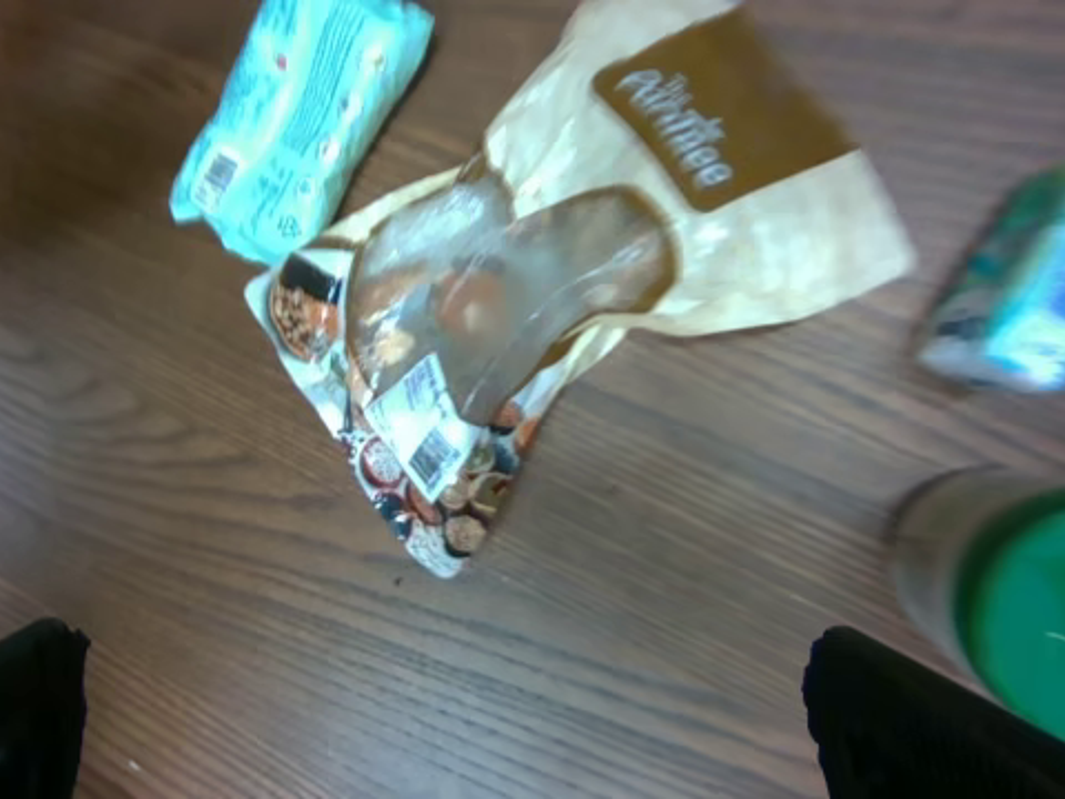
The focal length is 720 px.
Grasp planning: width of the white label near <418, 425>? Reply in plain English.
=> Around 4.2 centimeters, I'd say.
Please compute the straight-line distance between the snack bag near <664, 207> and the white label near <418, 425>. Reply in plain English.
=> 11.5 centimeters
what depth is the white label near <418, 425> at
Reply in plain English.
=> Maybe 26.9 centimeters.
